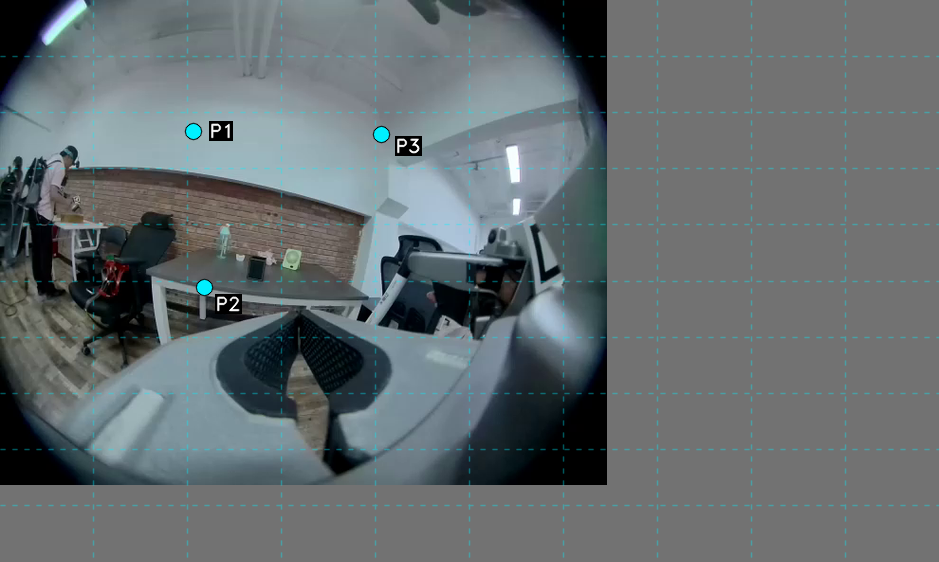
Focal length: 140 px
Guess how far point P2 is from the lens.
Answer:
About 0.57m
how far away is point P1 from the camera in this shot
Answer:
About 1.00m
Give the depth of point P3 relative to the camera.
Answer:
About 1.62m
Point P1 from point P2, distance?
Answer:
About 1.52m
